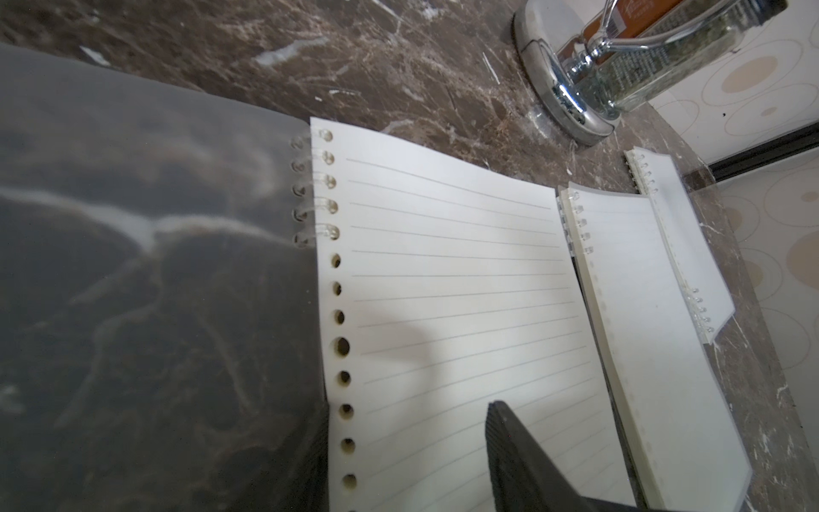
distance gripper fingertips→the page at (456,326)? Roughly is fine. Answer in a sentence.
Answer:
From the end effector fingertips to the page at (456,326) it is 0.05 metres.
